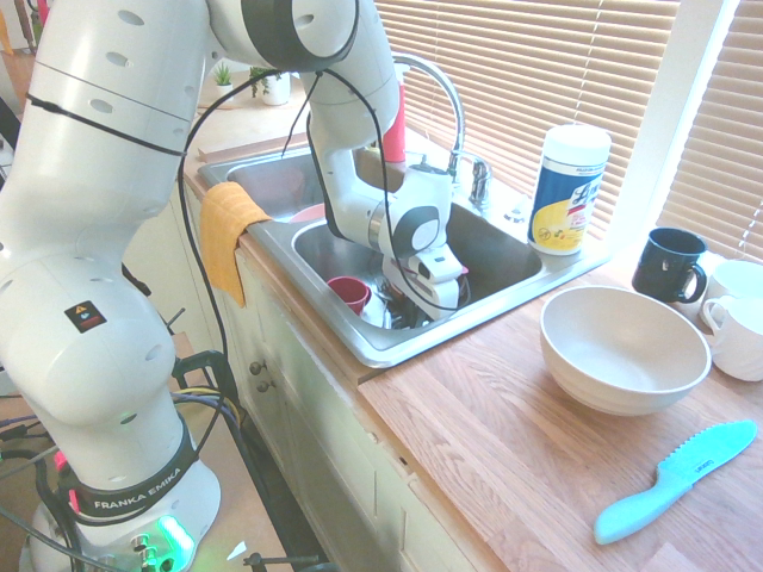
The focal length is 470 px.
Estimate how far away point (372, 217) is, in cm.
71.5
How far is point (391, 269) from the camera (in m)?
0.926
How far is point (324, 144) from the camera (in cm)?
61.5
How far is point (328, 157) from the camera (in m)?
0.652
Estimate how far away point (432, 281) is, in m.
0.784
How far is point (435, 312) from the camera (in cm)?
81.9
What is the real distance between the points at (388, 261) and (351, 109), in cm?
43.8
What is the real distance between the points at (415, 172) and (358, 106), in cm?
23.9
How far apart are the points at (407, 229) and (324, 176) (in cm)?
14.6
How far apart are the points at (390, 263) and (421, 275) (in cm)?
13.3
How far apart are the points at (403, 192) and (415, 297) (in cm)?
22.2
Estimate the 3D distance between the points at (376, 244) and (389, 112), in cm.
23.3
